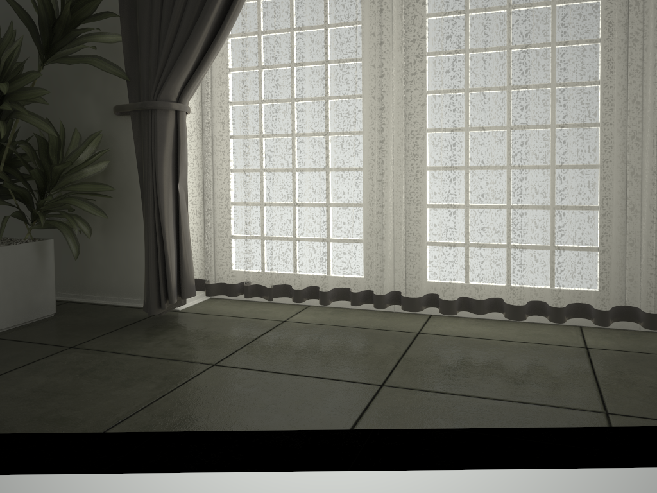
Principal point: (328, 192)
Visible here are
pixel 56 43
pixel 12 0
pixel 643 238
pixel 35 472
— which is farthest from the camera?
pixel 56 43

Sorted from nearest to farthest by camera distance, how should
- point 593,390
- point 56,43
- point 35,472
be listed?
point 35,472 → point 593,390 → point 56,43

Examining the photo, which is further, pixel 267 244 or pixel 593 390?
pixel 267 244

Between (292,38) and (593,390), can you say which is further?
(292,38)

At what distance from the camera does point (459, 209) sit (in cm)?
215

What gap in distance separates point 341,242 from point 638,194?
1.14 m

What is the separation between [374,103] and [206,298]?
53.4 inches

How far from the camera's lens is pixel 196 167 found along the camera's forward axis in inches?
104

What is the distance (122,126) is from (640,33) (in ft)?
7.41

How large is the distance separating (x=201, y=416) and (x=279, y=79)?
4.65ft

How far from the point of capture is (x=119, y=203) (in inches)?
110

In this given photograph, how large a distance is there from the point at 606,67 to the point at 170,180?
67.2 inches

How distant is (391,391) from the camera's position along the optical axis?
1.67m

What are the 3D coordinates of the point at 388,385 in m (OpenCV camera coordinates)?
(0.18, 0.58, 1.72)

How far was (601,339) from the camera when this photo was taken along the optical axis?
215cm

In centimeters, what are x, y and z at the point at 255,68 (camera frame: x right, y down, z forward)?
(-32, -55, 248)

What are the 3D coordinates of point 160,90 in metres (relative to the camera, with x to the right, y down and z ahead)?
(-0.69, -0.42, 2.32)

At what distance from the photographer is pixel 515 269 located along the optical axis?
2.07 metres

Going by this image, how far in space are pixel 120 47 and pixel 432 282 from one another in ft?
6.06

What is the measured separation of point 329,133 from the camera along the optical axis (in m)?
2.31

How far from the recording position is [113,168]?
281cm

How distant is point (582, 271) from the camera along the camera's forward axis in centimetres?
209

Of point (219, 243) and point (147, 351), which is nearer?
point (147, 351)
